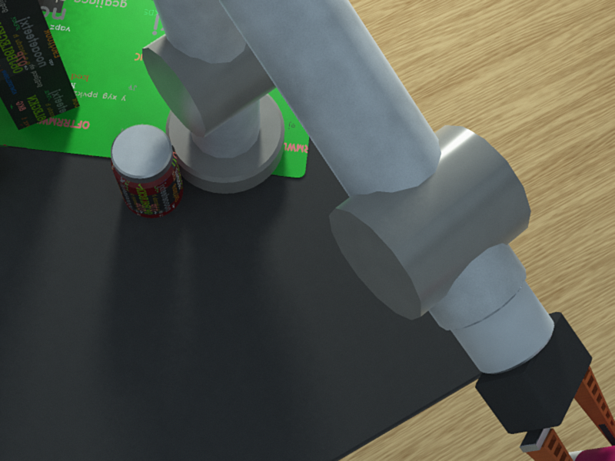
The depth of the surface at (546, 211) is 1808 mm.
Going straight from the surface at (31, 183) to the jar located at (147, 170) covers 173 mm.
The camera sees the jar located at (147, 170) at a depth of 831 mm.
The distance from the camera to the surface at (187, 203) is 928 mm.
Between the surface at (340, 109) and the surface at (154, 1), the distance is 243 mm.
The surface at (137, 72) is at a depth of 985 mm.
The camera sees the surface at (154, 1) at a depth of 729 mm.
The image puts the surface at (340, 109) at a depth of 575 mm.
